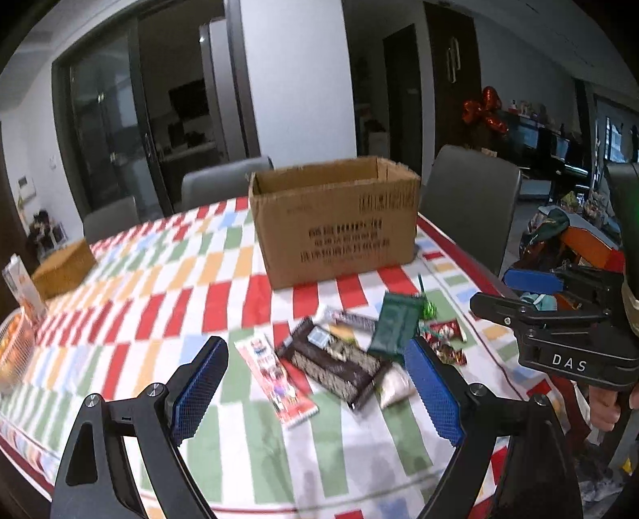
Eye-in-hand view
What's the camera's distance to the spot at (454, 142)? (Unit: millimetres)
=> Approximately 2207 millimetres.
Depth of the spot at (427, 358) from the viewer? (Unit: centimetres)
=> Approximately 8.9 centimetres.
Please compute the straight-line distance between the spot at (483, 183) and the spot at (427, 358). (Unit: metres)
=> Approximately 0.808 metres.
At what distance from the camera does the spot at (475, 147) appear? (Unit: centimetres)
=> Approximately 218.4 centimetres.
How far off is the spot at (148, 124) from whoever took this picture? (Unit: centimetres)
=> Approximately 118.9 centimetres.
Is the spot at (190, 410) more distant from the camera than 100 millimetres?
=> Nope.
